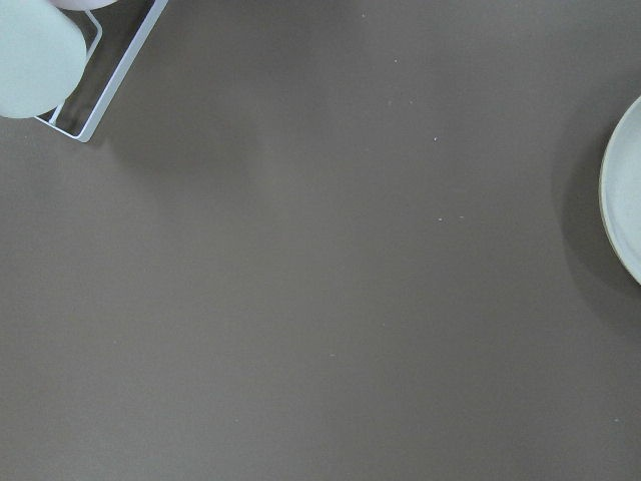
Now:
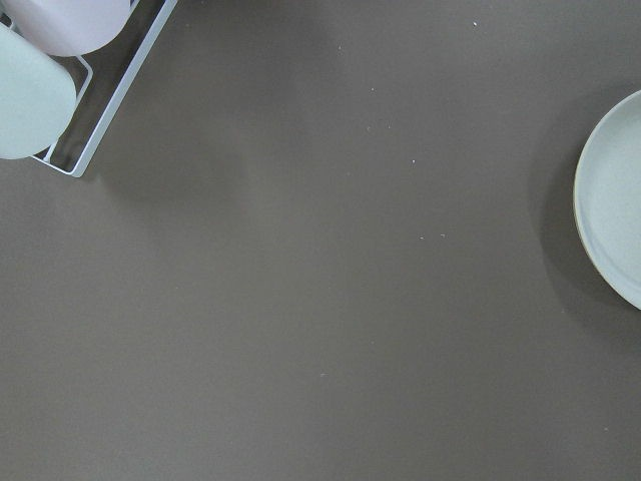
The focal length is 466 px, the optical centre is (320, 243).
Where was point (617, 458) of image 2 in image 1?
[626, 448]
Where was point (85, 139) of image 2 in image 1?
[93, 102]
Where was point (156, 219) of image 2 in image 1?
[165, 189]
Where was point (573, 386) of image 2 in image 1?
[586, 375]
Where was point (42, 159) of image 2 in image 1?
[47, 121]
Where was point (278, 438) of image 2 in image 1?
[285, 417]
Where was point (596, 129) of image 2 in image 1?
[627, 112]
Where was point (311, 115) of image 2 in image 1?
[331, 86]
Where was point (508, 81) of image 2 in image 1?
[537, 58]
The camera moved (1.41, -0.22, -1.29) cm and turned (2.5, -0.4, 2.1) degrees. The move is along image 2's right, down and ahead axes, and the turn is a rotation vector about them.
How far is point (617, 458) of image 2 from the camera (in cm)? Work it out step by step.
Match in image 1: (626, 448)
Lens distortion: small
Corrected for the turn = (626, 448) rotated by (-2.5, 0.4, -2.1) degrees = (645, 462)
Disparity in x = 645 − 617 = 28 px
Pixels from centre = 645 − 320 = 325 px
Depth = (focal length × move right − pixels from centre × move ahead) ÷ disparity = (466 × 1.41 − 325 × (-1.29)) ÷ 28 = (657.06 − (-419.25)) ÷ 28 = 1076.31 ÷ 28 = 38.4 cm
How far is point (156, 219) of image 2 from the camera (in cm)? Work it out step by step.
Match in image 1: (165, 189)
Lens distortion: small
Corrected for the turn = (165, 189) rotated by (-2.5, 0.4, -2.1) degrees = (168, 215)
Disparity in x = 168 − 156 = 12 px
Pixels from centre = 168 − 320 = -152 px
Depth = (focal length × move right − pixels from centre × move ahead) ÷ disparity = (466 × 1.41 − (-152) × (-1.29)) ÷ 12 = (657.06 − 196.08) ÷ 12 = 460.98 ÷ 12 = 38.4 cm
